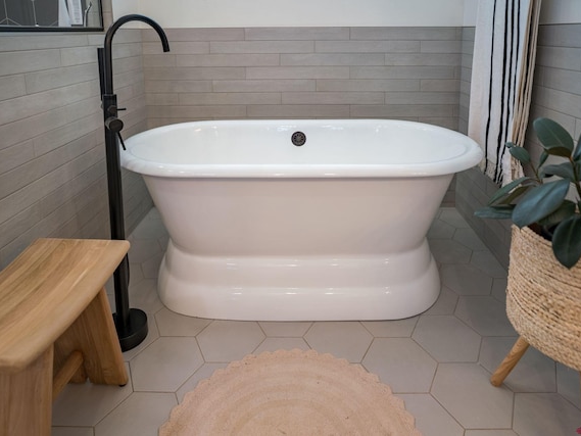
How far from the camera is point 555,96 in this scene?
90.0 inches

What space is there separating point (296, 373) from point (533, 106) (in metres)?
1.58

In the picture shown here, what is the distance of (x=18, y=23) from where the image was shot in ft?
6.74

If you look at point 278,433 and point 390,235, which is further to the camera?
point 390,235

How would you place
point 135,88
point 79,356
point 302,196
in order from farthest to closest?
point 135,88, point 302,196, point 79,356

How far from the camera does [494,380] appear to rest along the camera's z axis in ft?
6.34

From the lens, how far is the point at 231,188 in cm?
220

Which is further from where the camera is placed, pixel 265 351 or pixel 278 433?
pixel 265 351

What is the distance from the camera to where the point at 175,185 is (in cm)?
220

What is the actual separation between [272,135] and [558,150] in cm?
181

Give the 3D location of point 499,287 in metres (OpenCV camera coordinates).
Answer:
(1.00, 0.33, 2.65)

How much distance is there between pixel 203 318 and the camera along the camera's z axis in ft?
7.89

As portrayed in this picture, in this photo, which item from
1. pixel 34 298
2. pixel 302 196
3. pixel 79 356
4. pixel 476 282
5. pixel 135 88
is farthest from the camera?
pixel 135 88

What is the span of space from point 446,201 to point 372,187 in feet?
5.60

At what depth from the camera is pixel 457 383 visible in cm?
196

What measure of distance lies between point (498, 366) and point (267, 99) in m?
2.15

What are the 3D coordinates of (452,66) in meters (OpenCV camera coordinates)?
(1.00, -0.93, 3.41)

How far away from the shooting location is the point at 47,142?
2221 millimetres

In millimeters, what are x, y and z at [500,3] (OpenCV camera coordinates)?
(942, -960, 2484)

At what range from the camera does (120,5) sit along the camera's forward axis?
301 centimetres

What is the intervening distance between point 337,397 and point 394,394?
0.20m

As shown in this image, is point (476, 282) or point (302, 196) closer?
point (302, 196)

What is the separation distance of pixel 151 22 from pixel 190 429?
1.51m
